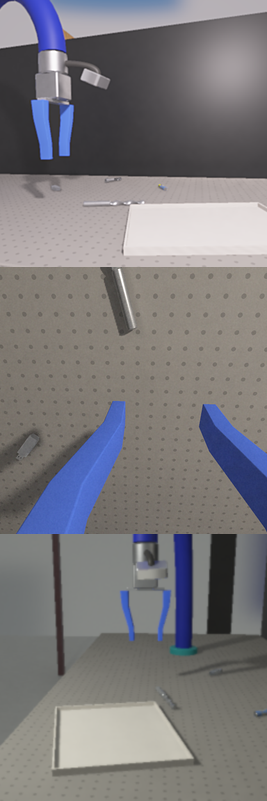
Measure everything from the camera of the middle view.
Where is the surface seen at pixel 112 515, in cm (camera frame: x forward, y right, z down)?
(38.0, -3.6, 19.6)

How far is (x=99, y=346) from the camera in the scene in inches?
10.06

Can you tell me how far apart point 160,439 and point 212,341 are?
0.144m

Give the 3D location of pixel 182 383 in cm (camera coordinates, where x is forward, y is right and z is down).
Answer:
(26.9, 5.9, -2.1)

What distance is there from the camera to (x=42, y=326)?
0.818 ft

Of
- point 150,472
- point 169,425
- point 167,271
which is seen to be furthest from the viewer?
point 150,472

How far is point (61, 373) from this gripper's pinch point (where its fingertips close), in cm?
16.0

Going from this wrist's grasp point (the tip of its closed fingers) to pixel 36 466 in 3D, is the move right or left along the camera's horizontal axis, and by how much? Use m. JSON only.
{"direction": "left", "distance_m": 0.171}

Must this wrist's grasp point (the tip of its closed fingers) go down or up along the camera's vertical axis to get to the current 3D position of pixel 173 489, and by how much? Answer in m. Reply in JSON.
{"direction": "down", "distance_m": 0.129}

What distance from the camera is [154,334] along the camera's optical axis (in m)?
0.246

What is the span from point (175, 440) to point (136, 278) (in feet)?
0.667

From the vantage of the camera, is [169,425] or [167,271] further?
[169,425]

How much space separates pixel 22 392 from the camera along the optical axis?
0.287 m

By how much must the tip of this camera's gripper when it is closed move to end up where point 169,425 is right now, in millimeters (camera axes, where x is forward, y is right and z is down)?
(130, 25, 22)

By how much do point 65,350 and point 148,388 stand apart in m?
0.107

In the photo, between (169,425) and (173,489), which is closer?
(169,425)

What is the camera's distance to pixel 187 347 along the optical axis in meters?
0.250

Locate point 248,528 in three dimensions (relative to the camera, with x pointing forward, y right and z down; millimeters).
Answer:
(375, 194, 215)

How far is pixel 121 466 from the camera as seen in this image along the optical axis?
0.332m

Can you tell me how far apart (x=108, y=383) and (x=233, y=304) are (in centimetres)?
16.2

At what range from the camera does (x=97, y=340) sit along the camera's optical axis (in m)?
0.253

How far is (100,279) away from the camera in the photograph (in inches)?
8.88

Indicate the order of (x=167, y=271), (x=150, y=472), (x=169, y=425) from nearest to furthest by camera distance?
(x=167, y=271)
(x=169, y=425)
(x=150, y=472)

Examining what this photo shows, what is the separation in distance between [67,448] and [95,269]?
9.13 inches

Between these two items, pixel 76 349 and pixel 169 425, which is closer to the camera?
pixel 76 349

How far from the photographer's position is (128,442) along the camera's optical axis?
1.023 feet

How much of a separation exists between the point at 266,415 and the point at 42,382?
28.5cm
